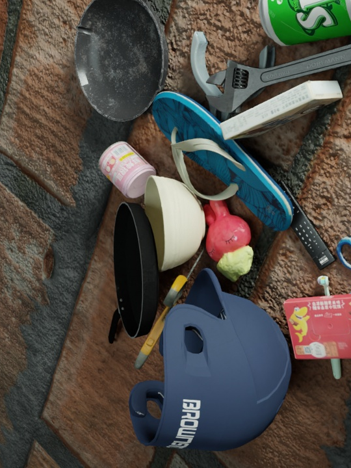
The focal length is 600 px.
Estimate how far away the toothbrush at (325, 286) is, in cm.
86.4
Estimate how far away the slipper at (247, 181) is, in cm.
87.4
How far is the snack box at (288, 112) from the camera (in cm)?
79.7
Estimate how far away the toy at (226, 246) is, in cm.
92.0
